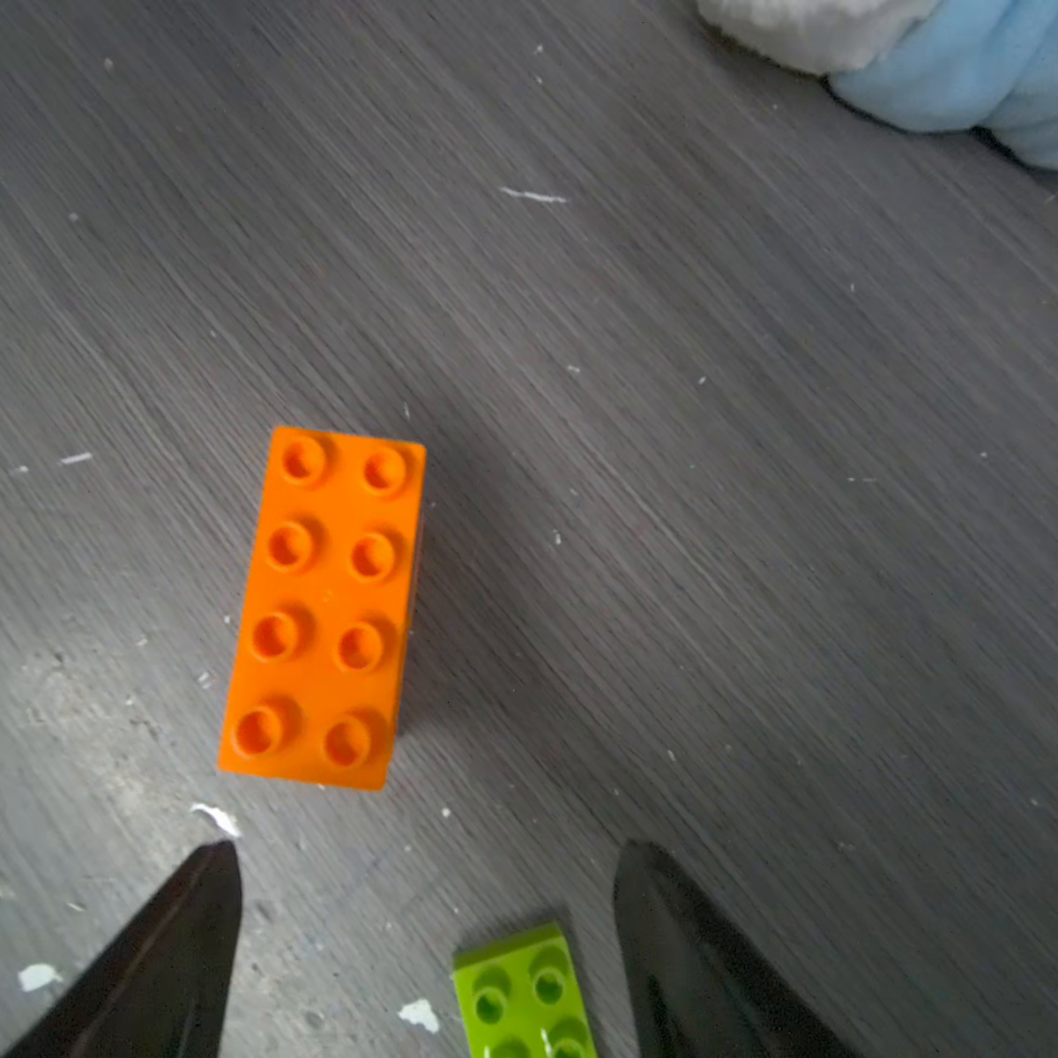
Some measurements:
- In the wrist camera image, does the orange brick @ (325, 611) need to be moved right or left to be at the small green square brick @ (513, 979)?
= right
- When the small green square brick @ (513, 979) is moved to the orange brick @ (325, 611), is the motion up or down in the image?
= up
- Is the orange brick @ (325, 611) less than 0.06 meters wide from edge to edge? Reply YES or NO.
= YES
